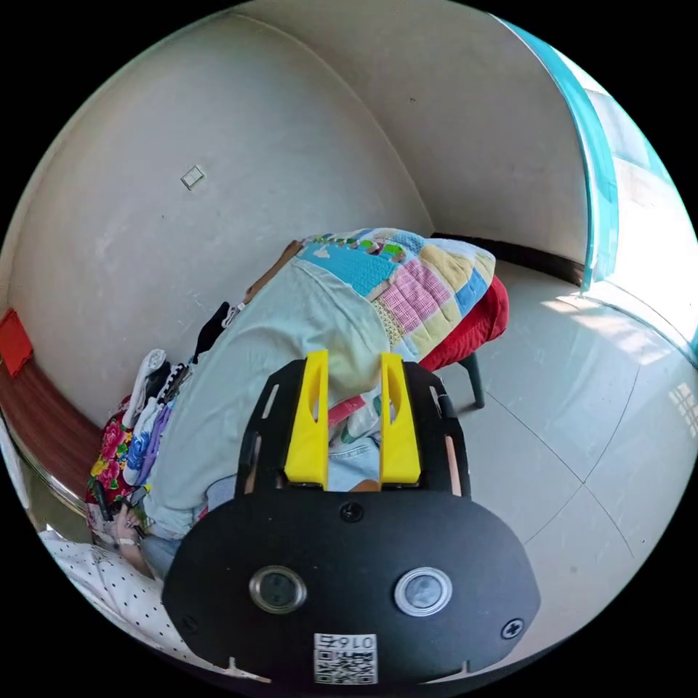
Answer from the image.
From where the picture was taken, the surface at (399, 445) is about 2.7 inches away.
Seen from the camera, the surface at (411, 195) lies at a depth of 56.3 inches.
In the real scene, the surface at (399, 445) and the surface at (295, 202) are separated by 62.4 inches, point to point.
Relative to the camera, the surface at (467, 204) sits at a depth of 47.1 inches.
The camera's distance to the surface at (305, 208) comes out to 47.4 inches.
The surface at (483, 209) lies at roughly 44.0 inches from the camera.
